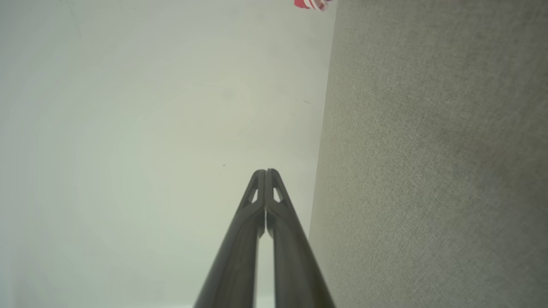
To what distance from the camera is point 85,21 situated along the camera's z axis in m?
0.356

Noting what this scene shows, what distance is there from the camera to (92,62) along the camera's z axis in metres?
0.379

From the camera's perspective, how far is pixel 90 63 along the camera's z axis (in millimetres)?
379

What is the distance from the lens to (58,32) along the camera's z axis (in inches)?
14.03

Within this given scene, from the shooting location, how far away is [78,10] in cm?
34.9

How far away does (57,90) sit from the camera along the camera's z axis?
1.286ft
